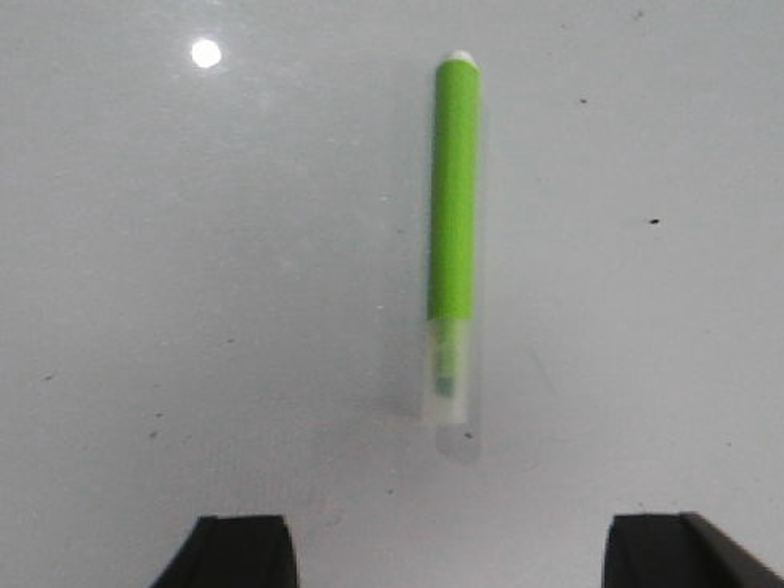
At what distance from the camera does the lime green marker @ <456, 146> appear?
28.4 centimetres
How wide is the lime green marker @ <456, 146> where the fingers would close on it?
1.5 centimetres
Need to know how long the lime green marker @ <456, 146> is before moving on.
13.8 centimetres
